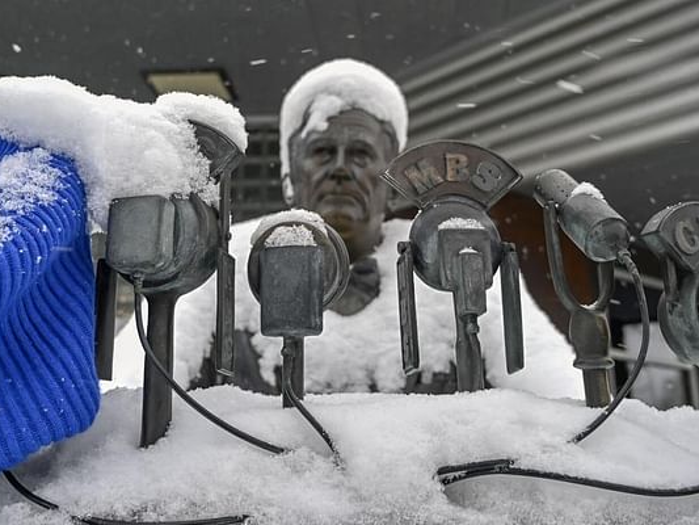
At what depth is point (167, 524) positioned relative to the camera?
0.52 metres

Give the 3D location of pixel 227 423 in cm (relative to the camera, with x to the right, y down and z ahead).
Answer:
(-10, 13, 61)

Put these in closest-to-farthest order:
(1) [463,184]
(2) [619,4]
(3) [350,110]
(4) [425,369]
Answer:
(1) [463,184] → (4) [425,369] → (3) [350,110] → (2) [619,4]

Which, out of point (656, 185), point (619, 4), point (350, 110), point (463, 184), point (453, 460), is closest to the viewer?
point (453, 460)

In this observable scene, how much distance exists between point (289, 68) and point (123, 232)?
300 centimetres

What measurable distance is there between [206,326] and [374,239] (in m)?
0.44

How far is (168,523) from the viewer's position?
0.53 meters

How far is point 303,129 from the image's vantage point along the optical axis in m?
1.71

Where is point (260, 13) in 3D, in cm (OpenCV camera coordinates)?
(-37, -103, 304)

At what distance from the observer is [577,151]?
3400 mm

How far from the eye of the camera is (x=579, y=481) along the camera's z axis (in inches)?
22.6

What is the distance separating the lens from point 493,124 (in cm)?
351

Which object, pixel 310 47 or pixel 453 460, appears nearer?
pixel 453 460

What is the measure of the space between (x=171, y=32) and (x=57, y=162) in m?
2.78

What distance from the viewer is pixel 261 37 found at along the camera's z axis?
3232mm

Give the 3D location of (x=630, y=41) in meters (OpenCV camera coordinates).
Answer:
(1.20, -0.95, 3.19)

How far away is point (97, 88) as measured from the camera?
3.61 metres

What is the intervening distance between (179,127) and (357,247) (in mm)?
976

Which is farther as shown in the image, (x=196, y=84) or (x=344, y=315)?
(x=196, y=84)

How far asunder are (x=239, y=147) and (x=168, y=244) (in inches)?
4.9

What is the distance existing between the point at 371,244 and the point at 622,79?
82.4 inches

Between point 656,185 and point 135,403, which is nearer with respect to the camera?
point 135,403

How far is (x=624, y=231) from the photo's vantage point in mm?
699
